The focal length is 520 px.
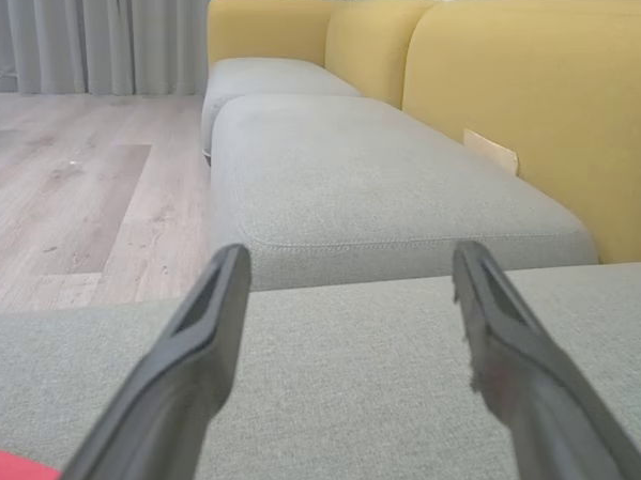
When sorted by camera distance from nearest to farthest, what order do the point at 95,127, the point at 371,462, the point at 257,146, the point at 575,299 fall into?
the point at 371,462, the point at 575,299, the point at 257,146, the point at 95,127

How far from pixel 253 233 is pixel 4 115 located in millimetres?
2669

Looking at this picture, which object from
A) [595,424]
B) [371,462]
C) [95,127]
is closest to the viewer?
[595,424]

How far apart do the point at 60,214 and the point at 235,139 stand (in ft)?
2.45

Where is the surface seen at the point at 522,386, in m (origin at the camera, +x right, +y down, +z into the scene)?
(0.028, 0.020, 0.073)

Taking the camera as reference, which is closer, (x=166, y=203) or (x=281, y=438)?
(x=281, y=438)

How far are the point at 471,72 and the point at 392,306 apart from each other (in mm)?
936

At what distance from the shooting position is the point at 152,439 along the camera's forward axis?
0.219 ft

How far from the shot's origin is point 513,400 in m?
0.07

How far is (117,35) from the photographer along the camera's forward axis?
337.3 centimetres

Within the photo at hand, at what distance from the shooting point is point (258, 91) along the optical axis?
5.509ft

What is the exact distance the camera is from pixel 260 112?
4.289ft

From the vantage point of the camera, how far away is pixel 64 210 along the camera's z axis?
1.61 m

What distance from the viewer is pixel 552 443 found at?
64mm

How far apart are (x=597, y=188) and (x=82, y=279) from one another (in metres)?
1.09

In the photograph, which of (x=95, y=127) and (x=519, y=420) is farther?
(x=95, y=127)

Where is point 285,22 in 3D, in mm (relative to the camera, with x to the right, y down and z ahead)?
(-184, -1148, 2712)

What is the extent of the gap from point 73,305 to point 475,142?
3.146ft

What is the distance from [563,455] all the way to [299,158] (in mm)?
877

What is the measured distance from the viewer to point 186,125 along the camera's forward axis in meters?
2.72

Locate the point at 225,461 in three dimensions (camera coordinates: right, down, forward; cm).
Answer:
(-5.1, 12.1, 29.3)

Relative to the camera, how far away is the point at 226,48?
2763 mm
